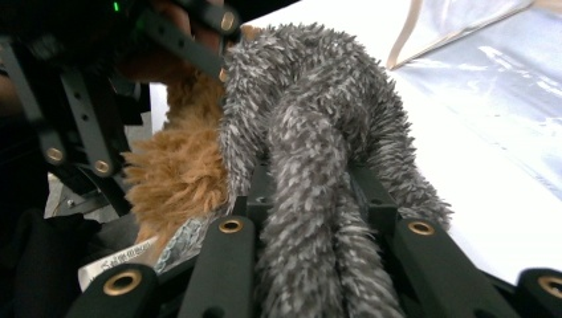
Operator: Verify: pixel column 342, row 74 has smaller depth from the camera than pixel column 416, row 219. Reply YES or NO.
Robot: NO
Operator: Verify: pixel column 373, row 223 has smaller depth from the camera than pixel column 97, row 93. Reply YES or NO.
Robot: YES
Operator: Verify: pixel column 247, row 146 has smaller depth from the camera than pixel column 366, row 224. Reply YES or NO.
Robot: NO
